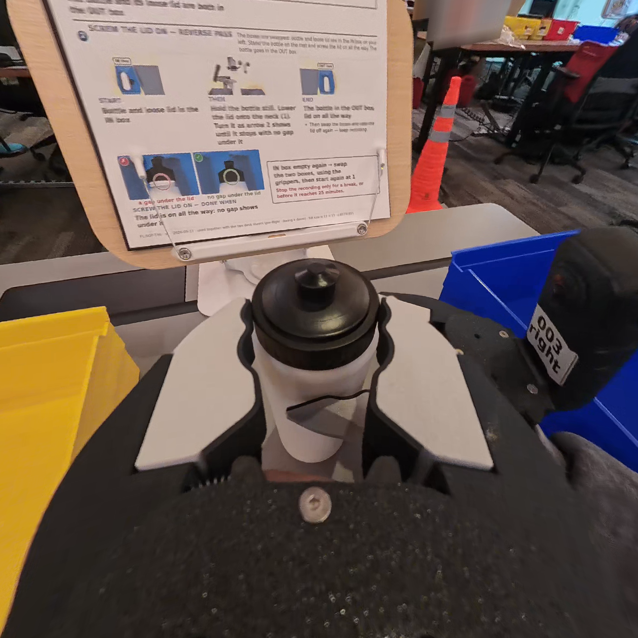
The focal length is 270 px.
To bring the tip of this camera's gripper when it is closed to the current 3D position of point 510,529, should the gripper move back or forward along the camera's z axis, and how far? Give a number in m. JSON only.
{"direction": "back", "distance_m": 0.094}

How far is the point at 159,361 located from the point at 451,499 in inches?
3.41

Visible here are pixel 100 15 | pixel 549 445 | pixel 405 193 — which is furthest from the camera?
pixel 405 193

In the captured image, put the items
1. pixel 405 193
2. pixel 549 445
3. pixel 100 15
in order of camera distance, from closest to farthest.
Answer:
1. pixel 549 445
2. pixel 100 15
3. pixel 405 193

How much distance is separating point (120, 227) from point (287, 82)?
21.1 cm

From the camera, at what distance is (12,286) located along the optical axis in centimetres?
40.7

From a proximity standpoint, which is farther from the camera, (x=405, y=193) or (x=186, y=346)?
(x=405, y=193)

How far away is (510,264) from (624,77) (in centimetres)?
275.7

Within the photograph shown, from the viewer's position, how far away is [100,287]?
0.41 meters

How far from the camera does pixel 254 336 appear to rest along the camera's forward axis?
0.459ft

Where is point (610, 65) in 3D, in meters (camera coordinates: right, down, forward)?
(1.865, -1.616, 1.710)

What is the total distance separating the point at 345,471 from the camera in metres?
0.27

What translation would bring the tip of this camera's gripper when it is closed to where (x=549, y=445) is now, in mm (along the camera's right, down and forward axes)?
(160, 97, 41)

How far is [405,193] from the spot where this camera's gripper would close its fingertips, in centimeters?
25.5

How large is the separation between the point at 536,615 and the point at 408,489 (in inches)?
0.83

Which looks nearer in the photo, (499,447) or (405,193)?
(499,447)

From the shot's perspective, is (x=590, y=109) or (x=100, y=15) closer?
(x=100, y=15)

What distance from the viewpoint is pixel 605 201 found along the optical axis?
2068 mm

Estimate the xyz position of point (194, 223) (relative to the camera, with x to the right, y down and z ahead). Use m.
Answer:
(-0.125, -0.096, 0.269)

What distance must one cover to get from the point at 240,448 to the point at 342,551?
0.117ft

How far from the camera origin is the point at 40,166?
213.5 cm

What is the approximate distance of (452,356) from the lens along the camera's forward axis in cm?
8.8

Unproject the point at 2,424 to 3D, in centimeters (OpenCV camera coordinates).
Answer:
(-33.3, 11.1, 28.2)

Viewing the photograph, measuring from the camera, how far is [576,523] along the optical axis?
1.97 inches

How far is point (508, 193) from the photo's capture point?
2.12m

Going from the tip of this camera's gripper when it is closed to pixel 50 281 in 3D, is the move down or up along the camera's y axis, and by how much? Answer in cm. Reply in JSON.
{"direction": "up", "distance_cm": 4.8}
